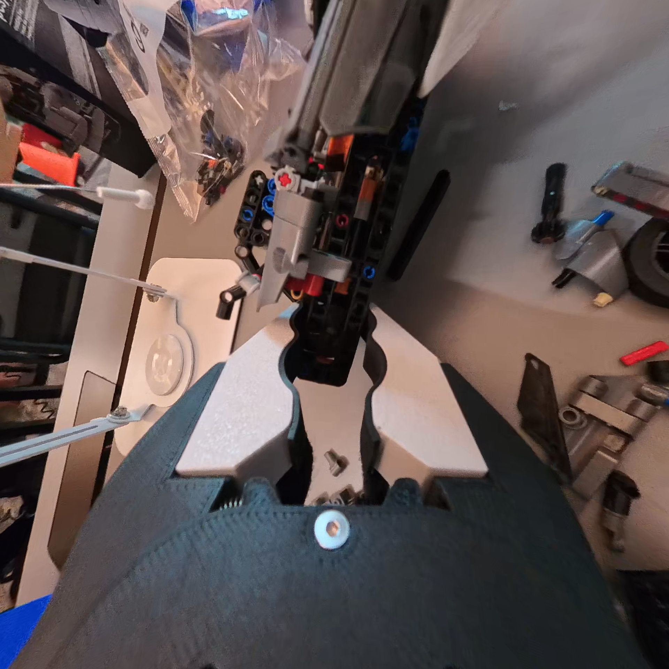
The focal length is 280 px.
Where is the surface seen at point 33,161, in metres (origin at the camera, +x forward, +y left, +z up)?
(2.243, 2.405, 1.383)

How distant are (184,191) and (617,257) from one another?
35.8cm

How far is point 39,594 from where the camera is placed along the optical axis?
0.381m

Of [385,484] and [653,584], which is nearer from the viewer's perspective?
[653,584]

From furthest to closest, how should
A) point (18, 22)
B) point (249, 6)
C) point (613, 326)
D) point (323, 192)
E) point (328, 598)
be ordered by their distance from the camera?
1. point (18, 22)
2. point (249, 6)
3. point (613, 326)
4. point (323, 192)
5. point (328, 598)

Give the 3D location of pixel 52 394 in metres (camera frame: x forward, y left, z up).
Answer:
(1.476, 1.484, -0.316)

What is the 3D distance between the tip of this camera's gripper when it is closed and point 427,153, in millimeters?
125

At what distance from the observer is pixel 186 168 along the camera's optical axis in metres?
0.298

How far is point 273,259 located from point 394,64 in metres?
0.064

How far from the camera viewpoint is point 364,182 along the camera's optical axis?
10.8 centimetres

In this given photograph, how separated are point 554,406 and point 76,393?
54.5cm

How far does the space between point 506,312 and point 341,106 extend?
13.1 centimetres

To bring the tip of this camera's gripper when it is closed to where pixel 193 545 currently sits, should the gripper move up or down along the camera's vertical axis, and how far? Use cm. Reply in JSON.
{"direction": "down", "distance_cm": 5.1}

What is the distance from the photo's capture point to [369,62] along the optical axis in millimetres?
70

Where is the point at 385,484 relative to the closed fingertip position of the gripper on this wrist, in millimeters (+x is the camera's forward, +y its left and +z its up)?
(16, -30, -105)

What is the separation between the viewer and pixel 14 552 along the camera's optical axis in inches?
60.90

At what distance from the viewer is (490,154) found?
0.545 ft

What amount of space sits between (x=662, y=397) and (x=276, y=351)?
15.4 cm

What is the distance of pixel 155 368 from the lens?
290 millimetres

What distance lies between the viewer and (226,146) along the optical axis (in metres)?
0.280

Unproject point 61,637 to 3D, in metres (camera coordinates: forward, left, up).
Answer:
(0.041, 0.040, -0.044)

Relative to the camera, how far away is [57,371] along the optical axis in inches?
87.46

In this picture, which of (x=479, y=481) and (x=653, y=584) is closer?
(x=479, y=481)

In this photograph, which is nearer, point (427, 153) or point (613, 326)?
point (613, 326)

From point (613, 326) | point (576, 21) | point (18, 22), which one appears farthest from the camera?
point (18, 22)

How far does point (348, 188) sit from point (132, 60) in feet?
1.142

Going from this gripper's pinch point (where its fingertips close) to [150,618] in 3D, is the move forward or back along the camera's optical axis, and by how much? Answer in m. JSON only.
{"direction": "back", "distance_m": 0.112}
